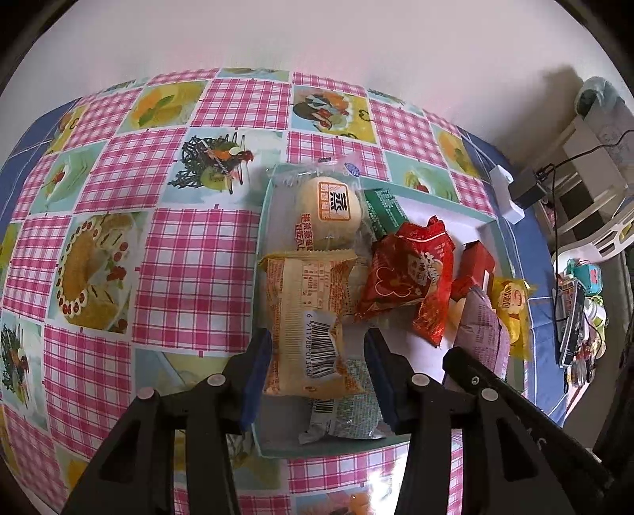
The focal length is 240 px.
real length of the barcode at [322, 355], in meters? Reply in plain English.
The true length of the barcode at [322, 355], not its pixel size, is 0.030 meters.

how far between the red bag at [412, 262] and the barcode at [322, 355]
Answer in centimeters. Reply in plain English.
The distance from the red bag at [412, 262] to the barcode at [322, 355] is 8.0 centimeters.

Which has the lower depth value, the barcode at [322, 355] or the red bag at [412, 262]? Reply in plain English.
The barcode at [322, 355] and the red bag at [412, 262] differ in depth, and the closer of them is the barcode.

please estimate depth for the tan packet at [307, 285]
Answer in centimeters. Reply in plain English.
Measured from the camera, the tan packet at [307, 285] is 13.6 centimeters away.

